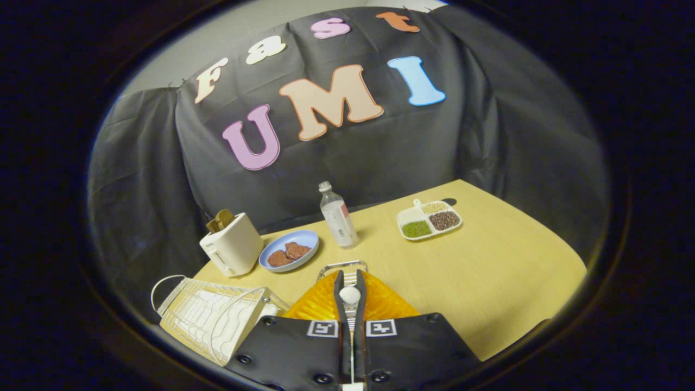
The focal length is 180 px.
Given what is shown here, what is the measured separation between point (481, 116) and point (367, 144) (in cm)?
56.4

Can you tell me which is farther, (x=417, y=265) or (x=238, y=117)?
(x=238, y=117)

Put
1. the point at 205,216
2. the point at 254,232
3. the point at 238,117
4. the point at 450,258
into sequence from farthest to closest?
the point at 205,216
the point at 238,117
the point at 254,232
the point at 450,258

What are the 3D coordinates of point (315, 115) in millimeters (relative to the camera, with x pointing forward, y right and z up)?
(636, -146, 409)

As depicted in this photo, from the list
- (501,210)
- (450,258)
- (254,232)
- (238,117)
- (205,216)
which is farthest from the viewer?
(205,216)

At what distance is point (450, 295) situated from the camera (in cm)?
22.5

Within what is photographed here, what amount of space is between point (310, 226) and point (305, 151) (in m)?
0.352

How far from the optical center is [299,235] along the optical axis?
0.559m

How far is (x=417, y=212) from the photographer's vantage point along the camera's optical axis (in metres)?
0.479

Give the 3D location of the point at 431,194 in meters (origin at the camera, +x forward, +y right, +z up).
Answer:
(0.574, 0.281, 0.032)

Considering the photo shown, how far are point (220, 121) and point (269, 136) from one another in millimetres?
350

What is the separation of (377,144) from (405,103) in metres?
0.234

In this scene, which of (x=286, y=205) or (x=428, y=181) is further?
(x=286, y=205)

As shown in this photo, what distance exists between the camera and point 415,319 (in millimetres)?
65

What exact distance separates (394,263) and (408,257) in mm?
32

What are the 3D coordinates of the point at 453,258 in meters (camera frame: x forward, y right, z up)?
(0.299, 0.205, -0.128)

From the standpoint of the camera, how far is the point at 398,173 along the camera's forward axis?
69.5 cm

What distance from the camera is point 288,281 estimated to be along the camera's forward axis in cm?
38.5

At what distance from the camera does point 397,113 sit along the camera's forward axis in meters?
0.608

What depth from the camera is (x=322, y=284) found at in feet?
0.383

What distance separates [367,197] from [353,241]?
340 millimetres

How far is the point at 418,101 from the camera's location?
1.893 ft
